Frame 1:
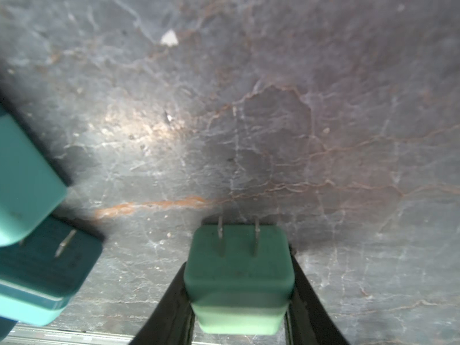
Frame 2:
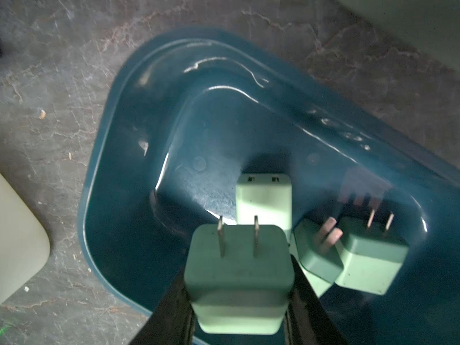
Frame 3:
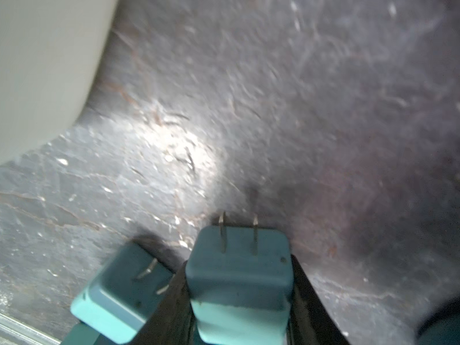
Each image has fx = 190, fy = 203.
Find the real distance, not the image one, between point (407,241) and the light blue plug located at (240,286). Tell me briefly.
approx 3.0 inches
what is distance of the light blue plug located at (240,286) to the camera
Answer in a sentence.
It's about 2.9 inches away.
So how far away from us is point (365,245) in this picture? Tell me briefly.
Approximately 3.4 inches.
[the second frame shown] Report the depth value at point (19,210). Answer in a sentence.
It's 8.0 inches away.
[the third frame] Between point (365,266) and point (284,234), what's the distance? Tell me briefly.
1.7 inches or so.
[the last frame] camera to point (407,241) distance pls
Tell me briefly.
3.3 inches.
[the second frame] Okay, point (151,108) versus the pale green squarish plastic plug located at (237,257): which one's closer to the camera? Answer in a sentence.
The nearer one is the pale green squarish plastic plug located at (237,257).
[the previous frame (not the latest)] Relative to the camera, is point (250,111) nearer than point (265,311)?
nope
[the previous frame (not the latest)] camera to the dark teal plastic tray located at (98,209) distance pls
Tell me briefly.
About 5.4 inches.
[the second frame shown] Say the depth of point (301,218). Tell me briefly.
Estimated at 6.6 inches.
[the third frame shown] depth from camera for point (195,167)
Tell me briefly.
Roughly 3.4 inches.
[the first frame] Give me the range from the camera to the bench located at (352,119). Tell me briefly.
Around 2.5 inches.
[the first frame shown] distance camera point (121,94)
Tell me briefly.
Somewhere near 2.5 inches.
